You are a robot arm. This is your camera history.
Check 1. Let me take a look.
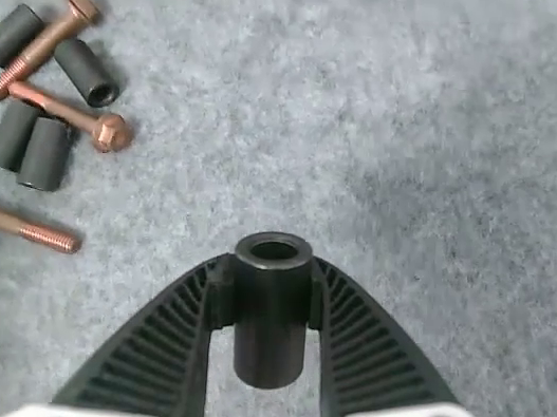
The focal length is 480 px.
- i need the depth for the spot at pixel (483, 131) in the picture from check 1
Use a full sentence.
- The spot at pixel (483, 131) in the picture from check 1 sits 220 millimeters from the camera.
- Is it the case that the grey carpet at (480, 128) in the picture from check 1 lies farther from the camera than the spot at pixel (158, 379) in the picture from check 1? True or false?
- true
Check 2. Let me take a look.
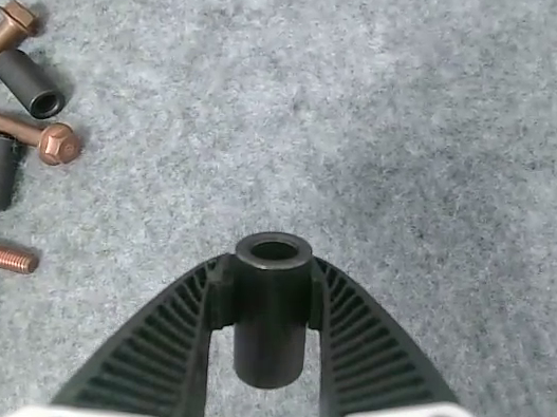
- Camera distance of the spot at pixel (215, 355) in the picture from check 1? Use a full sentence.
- The spot at pixel (215, 355) in the picture from check 1 appears at a camera distance of 220 millimeters.
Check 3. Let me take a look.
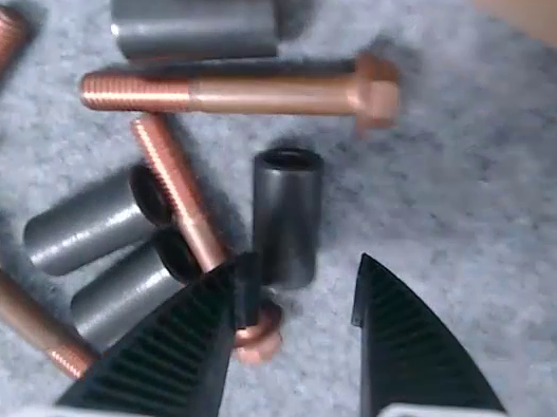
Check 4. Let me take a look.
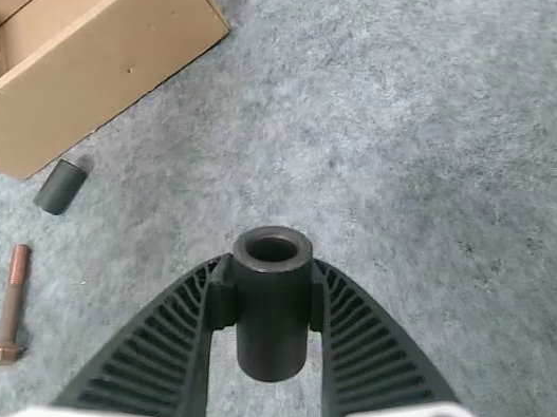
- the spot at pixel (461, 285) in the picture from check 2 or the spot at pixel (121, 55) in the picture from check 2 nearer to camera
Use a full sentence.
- For the spot at pixel (461, 285) in the picture from check 2 versus the spot at pixel (121, 55) in the picture from check 2, closer to the camera is the spot at pixel (461, 285) in the picture from check 2.
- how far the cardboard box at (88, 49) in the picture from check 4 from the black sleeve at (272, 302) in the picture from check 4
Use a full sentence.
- The segment joining the cardboard box at (88, 49) in the picture from check 4 and the black sleeve at (272, 302) in the picture from check 4 has a length of 232 millimeters.
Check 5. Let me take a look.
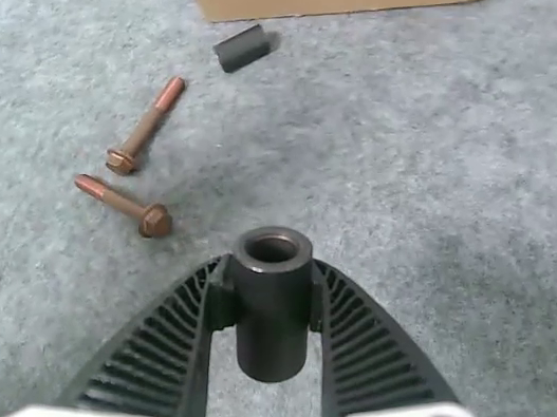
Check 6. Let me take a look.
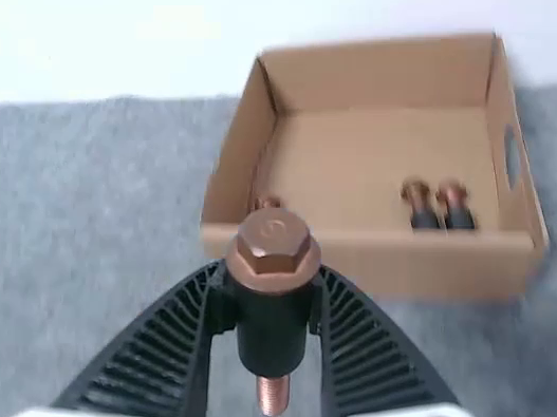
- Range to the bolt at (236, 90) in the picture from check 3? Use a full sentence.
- The photo places the bolt at (236, 90) in the picture from check 3 at a depth of 110 millimeters.
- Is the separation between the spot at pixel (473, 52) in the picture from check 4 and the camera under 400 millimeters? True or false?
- true
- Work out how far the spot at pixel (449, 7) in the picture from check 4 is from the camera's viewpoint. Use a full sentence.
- Seen from the camera, the spot at pixel (449, 7) in the picture from check 4 lies at a depth of 259 millimeters.
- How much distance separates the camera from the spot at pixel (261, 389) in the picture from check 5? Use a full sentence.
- In camera coordinates, the spot at pixel (261, 389) in the picture from check 5 has a depth of 227 millimeters.
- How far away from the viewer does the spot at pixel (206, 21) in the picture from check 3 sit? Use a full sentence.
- The distance between the lens and the spot at pixel (206, 21) in the picture from check 3 is 98 millimeters.
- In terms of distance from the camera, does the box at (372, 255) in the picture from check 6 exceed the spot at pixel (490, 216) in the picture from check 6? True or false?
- false
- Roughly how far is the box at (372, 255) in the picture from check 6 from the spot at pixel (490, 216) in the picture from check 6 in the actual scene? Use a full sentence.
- The spot at pixel (490, 216) in the picture from check 6 lies at a distance from the box at (372, 255) in the picture from check 6 of about 113 millimeters.
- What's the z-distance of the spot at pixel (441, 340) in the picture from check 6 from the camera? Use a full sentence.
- The camera sees the spot at pixel (441, 340) in the picture from check 6 at a depth of 284 millimeters.
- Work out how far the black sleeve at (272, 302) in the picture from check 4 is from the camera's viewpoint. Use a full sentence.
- The black sleeve at (272, 302) in the picture from check 4 has a depth from the camera of 115 millimeters.
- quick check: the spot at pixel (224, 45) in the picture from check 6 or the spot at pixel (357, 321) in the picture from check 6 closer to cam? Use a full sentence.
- Between the spot at pixel (224, 45) in the picture from check 6 and the spot at pixel (357, 321) in the picture from check 6, the one closer to the camera is the spot at pixel (357, 321) in the picture from check 6.
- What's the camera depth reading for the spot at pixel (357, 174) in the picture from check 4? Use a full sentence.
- Measured from the camera, the spot at pixel (357, 174) in the picture from check 4 is 248 millimeters away.
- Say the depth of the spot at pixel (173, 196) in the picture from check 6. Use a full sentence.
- The distance between the lens and the spot at pixel (173, 196) in the picture from check 6 is 405 millimeters.
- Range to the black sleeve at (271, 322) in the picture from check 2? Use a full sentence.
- The black sleeve at (271, 322) in the picture from check 2 sits 122 millimeters from the camera.
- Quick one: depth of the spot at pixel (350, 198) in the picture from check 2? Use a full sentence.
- The camera depth at the spot at pixel (350, 198) in the picture from check 2 is 214 millimeters.
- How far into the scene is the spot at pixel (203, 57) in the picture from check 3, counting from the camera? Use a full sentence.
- The photo places the spot at pixel (203, 57) in the picture from check 3 at a depth of 105 millimeters.
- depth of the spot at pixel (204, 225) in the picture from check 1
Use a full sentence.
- The spot at pixel (204, 225) in the picture from check 1 sits 233 millimeters from the camera.
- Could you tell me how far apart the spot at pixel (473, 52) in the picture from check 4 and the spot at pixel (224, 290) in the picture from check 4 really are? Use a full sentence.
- A straight line from the spot at pixel (473, 52) in the picture from check 4 to the spot at pixel (224, 290) in the picture from check 4 would be 201 millimeters long.
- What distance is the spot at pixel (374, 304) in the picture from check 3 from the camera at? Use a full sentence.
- The spot at pixel (374, 304) in the picture from check 3 lies at roughly 105 millimeters from the camera.
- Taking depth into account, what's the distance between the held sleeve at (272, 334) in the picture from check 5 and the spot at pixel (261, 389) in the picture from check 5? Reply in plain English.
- Straight-line distance, the held sleeve at (272, 334) in the picture from check 5 to the spot at pixel (261, 389) in the picture from check 5: 119 millimeters.
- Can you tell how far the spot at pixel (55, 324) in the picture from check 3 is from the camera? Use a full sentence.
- The camera depth at the spot at pixel (55, 324) in the picture from check 3 is 148 millimeters.
